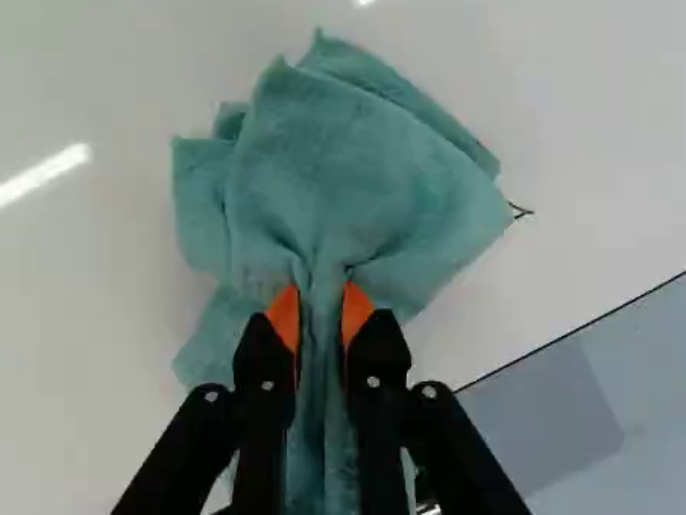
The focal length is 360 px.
(1) Camera-to-point (289, 388) range? Roughly is fine. Reply in plain English.
Solution: Depth: 129 millimeters.
(2) How far into the scene is point (286, 280), counting from the camera? Roughly is fine. Reply in plain English.
Solution: About 180 millimeters.
(3) distance camera point (237, 58)
Roughly is fine. Reply in plain English.
Solution: Around 208 millimeters.
(4) I'd like the distance from the camera to point (374, 243). Roughly is fine. Reply in plain English.
Solution: Its depth is about 169 millimeters.
(5) what is distance between point (129, 35) and point (680, 354)
Roughly is fine. Reply in plain English.
Solution: Close to 1448 millimeters.
(6) Report the depth value at point (586, 225). Roughly is fine. Reply in plain English.
Solution: The camera is 236 millimeters from point (586, 225).
